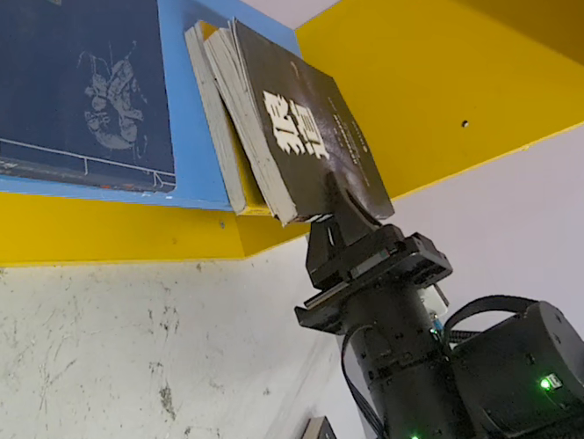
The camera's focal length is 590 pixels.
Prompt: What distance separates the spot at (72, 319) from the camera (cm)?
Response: around 44.9 cm

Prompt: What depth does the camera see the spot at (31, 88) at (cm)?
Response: around 25.5 cm

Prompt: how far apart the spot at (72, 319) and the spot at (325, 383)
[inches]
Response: around 15.2 in

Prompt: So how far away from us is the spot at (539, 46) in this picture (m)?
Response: around 0.534 m

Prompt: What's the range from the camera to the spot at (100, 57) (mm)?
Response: around 301 mm

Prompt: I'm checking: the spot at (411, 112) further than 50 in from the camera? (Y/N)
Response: N

